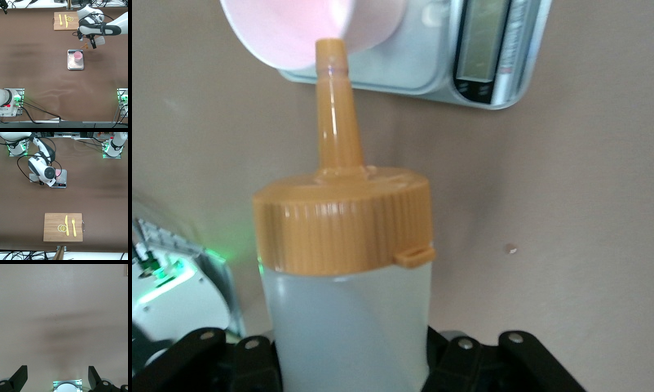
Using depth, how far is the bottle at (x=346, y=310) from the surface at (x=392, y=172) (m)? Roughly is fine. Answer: approx. 0.22 m
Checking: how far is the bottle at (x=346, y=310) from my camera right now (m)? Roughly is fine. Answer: approx. 0.09 m
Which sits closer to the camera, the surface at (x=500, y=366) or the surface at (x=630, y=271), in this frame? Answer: the surface at (x=500, y=366)
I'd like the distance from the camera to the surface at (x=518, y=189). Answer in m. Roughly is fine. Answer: approx. 0.26 m
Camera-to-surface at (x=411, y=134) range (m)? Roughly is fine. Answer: approx. 0.28 m
